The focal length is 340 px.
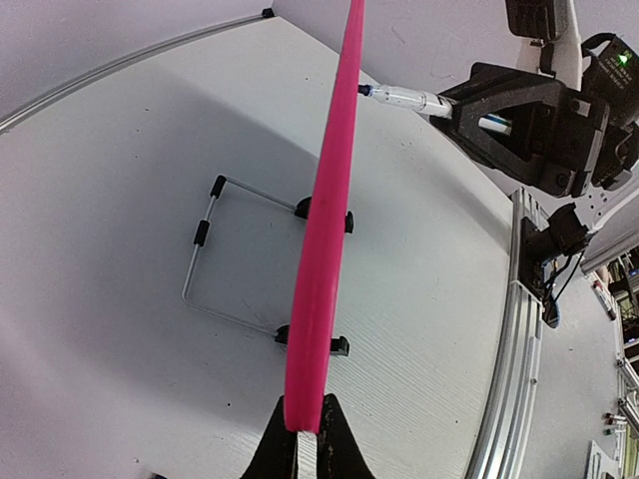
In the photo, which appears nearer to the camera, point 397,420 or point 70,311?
point 70,311

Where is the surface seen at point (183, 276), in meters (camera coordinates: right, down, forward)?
(-0.124, 0.042, 0.312)

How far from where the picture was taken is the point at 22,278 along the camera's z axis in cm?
23.6

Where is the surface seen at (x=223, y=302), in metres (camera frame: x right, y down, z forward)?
(-0.085, 0.067, 0.316)

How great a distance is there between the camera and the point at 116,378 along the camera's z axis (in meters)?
0.239

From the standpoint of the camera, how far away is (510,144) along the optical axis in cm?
17.5

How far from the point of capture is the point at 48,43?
0.300m

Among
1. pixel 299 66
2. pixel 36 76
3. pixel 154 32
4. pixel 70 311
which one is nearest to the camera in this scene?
pixel 70 311

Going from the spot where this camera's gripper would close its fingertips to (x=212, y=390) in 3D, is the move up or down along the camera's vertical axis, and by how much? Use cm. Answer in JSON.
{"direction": "down", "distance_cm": 8.7}

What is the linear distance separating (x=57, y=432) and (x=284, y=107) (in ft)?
1.663

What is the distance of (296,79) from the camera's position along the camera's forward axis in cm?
56.2

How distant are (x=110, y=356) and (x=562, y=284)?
816 mm

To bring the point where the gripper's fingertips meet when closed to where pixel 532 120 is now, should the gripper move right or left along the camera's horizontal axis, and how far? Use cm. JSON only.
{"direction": "right", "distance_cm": 13.2}

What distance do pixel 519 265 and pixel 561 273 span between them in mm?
193

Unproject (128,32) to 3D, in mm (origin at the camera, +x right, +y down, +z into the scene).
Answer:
(-286, -315, 415)

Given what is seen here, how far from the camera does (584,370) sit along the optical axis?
51.3cm

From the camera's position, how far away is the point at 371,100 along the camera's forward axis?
0.631 metres

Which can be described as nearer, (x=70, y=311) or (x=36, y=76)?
(x=70, y=311)

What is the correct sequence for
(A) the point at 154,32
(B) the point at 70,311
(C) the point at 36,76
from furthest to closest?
(A) the point at 154,32, (C) the point at 36,76, (B) the point at 70,311

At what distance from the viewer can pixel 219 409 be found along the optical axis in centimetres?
26.4

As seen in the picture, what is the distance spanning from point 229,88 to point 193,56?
3.99 inches

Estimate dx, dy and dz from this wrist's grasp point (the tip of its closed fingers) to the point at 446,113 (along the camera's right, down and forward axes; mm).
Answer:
(62, -107, 48)

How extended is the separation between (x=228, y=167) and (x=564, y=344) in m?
0.683

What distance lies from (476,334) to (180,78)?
0.577 m

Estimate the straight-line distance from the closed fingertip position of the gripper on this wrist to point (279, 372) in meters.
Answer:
0.227

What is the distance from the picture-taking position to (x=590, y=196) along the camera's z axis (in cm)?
45.7

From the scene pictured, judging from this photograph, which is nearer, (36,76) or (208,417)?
(208,417)
